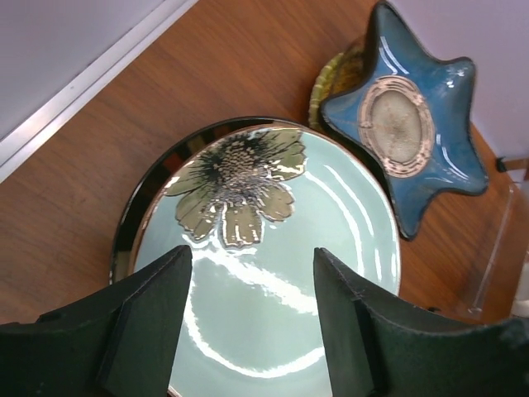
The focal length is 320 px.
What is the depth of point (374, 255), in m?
0.25
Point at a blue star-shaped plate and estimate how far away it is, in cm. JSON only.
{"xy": [407, 115], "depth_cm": 33.6}
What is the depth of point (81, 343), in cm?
5.9
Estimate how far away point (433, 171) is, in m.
0.34
